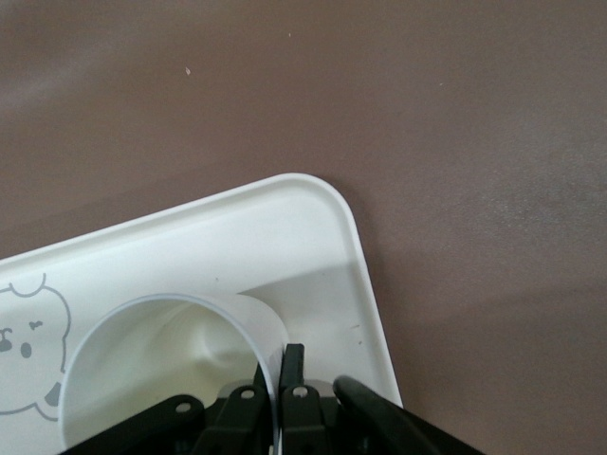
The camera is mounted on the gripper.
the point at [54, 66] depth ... 240 millimeters
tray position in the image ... [284, 238]
